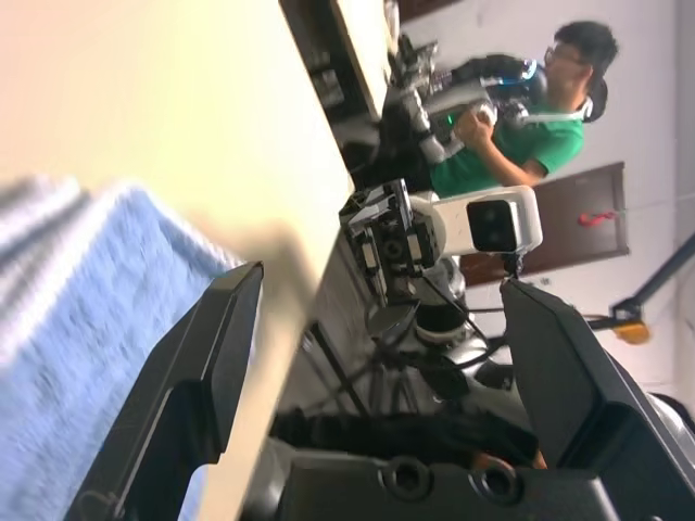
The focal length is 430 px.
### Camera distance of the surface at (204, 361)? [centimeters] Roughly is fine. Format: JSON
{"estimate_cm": 8}

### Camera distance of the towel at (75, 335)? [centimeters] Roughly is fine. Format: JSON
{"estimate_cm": 19}

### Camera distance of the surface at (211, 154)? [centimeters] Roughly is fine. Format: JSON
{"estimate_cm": 35}

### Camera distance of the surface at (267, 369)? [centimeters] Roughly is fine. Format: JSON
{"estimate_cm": 35}

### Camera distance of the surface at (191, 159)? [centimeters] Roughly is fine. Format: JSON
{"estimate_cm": 32}

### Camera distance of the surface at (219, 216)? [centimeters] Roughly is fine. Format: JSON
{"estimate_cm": 34}

